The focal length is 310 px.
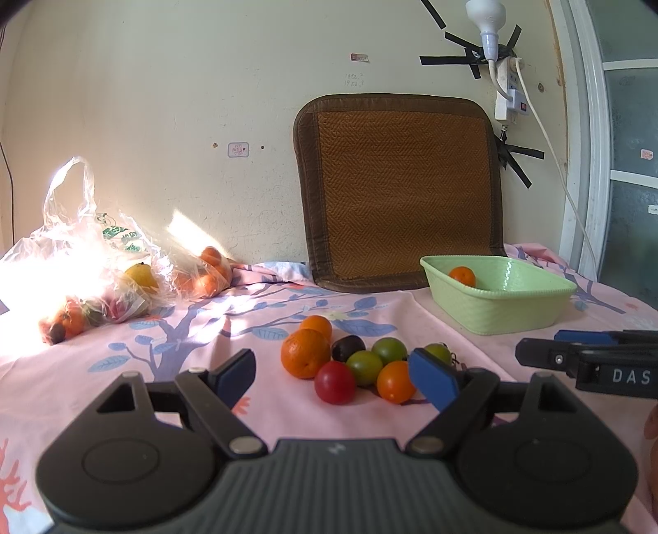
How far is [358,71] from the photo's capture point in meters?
0.43

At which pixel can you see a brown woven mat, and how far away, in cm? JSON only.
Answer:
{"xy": [399, 193], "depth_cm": 50.1}

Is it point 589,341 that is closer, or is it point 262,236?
point 589,341

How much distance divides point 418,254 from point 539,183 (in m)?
0.37

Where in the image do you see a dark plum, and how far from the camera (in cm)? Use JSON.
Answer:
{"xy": [348, 347], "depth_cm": 24.6}

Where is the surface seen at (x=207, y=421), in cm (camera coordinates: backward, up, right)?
(-6.7, -3.5, -3.2)

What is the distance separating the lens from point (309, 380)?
9.19 inches

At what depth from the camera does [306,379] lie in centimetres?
23.5

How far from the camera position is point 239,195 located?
0.47 meters

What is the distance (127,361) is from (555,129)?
91.3cm

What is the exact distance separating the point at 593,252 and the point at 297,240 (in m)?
0.68

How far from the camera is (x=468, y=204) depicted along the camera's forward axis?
1.719 feet

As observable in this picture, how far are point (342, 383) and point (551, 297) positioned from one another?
0.25 metres

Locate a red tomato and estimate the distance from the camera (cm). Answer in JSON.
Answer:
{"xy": [334, 383], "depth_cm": 20.1}

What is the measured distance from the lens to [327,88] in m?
0.43

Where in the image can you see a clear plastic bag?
(95, 263)

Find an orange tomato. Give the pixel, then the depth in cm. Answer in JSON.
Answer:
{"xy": [396, 382], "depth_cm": 20.2}

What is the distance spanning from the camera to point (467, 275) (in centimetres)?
39.5

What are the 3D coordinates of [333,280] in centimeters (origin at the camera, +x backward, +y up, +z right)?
(-47.5, 0.4, -0.5)

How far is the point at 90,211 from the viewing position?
285 mm

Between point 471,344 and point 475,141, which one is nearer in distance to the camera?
point 471,344

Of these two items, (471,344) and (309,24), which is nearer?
(471,344)
